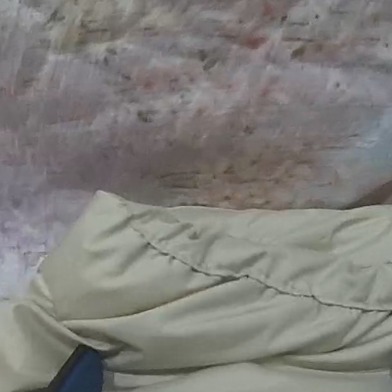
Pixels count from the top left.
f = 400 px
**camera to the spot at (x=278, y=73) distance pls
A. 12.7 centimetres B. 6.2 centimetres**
A.

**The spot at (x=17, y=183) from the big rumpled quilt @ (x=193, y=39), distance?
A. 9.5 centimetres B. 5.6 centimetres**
A.

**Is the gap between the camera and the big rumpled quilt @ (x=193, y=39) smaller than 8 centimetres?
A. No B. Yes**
A.

